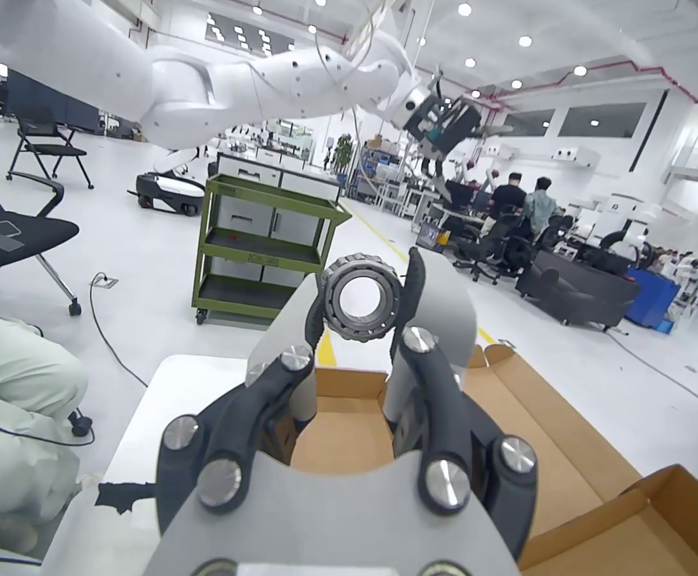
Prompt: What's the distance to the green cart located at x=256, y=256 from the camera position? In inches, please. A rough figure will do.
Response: 59 in.

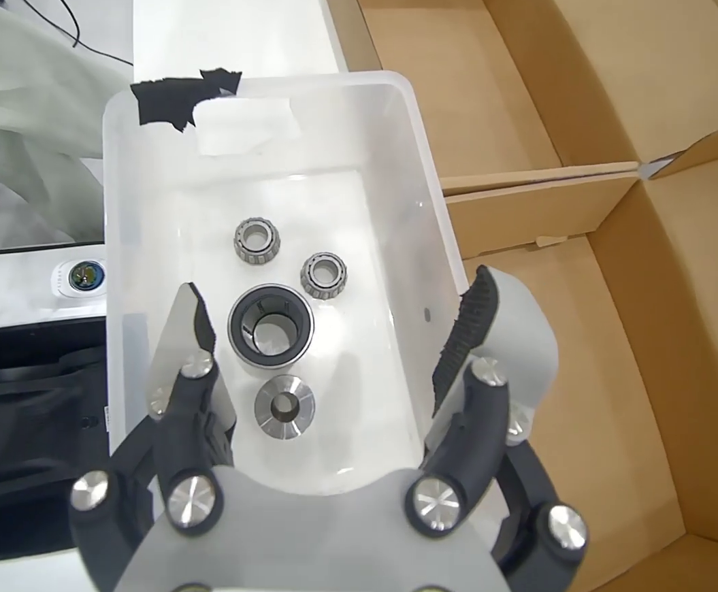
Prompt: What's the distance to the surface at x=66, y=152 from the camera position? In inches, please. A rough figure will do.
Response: 18 in.

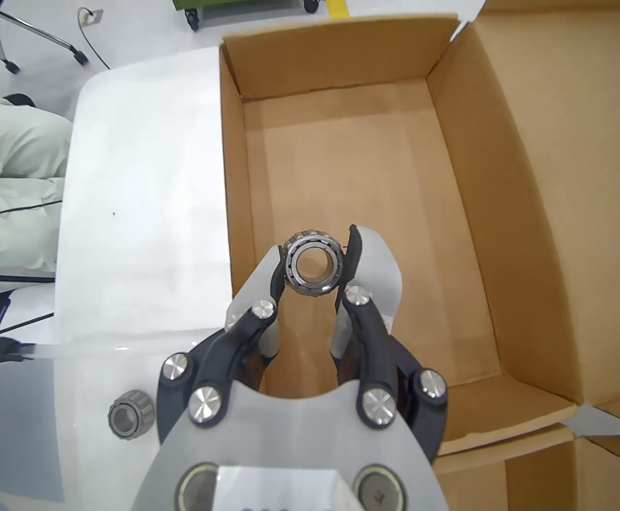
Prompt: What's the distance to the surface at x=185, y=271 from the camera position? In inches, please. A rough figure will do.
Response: 9 in.

